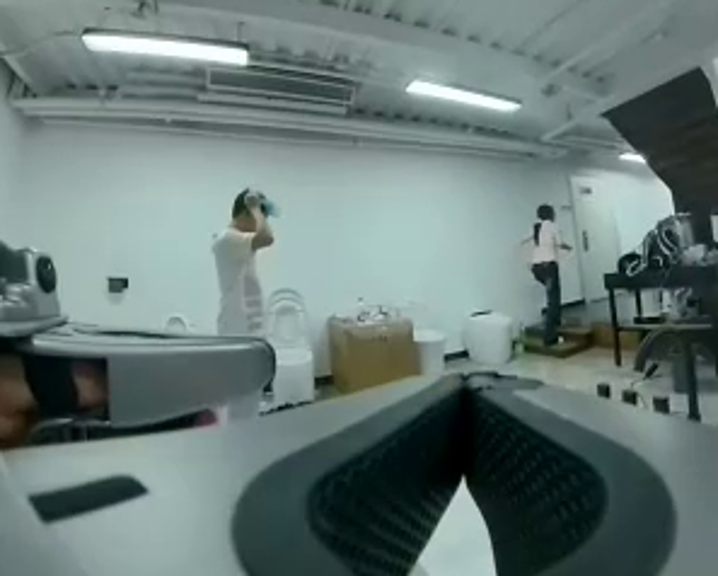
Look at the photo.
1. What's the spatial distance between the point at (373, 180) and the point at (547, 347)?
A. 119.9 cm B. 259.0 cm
B
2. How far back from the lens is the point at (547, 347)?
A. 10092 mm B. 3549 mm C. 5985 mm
B
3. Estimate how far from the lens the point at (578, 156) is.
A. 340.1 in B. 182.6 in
B
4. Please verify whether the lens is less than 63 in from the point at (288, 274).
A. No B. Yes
A
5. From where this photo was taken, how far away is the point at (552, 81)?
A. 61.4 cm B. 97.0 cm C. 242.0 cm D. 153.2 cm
C
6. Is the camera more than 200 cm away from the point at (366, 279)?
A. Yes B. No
A
